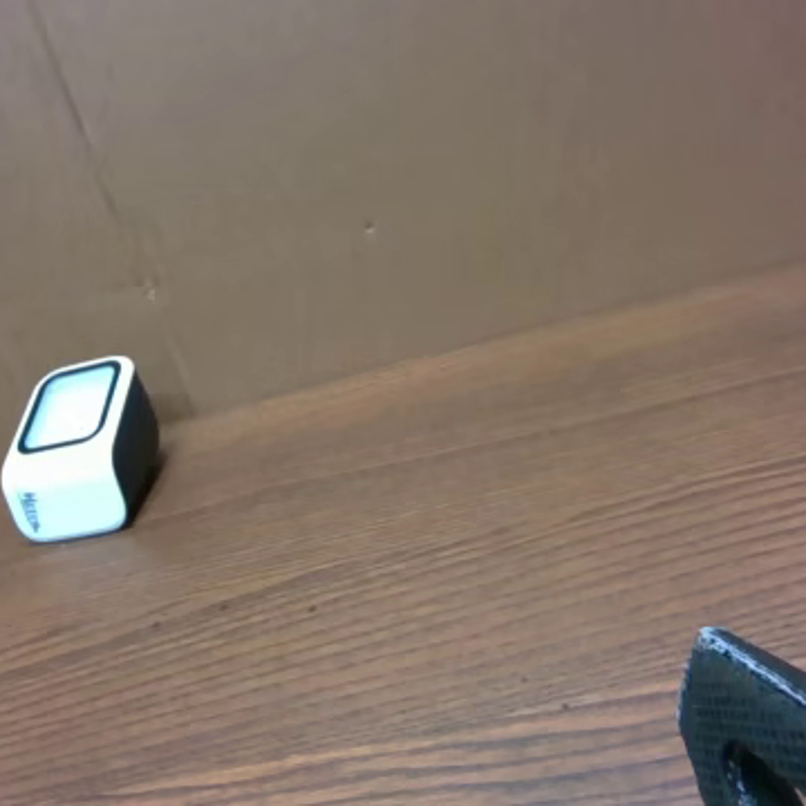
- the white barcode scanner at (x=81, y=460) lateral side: left
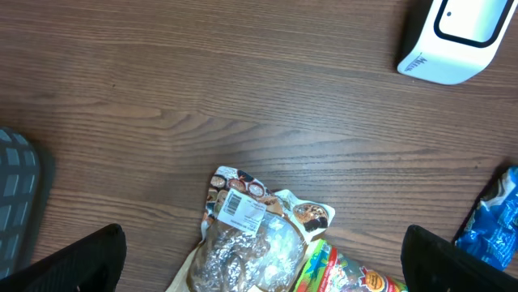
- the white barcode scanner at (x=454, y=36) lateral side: right
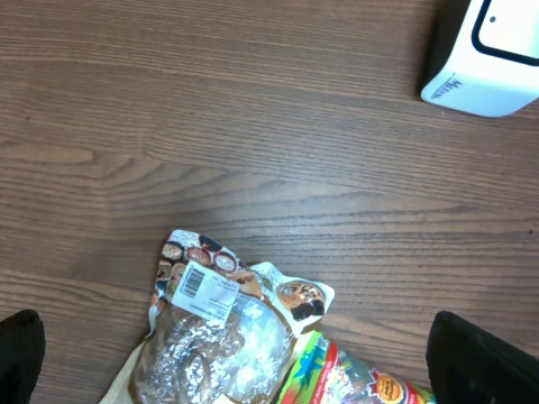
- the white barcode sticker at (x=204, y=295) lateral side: left
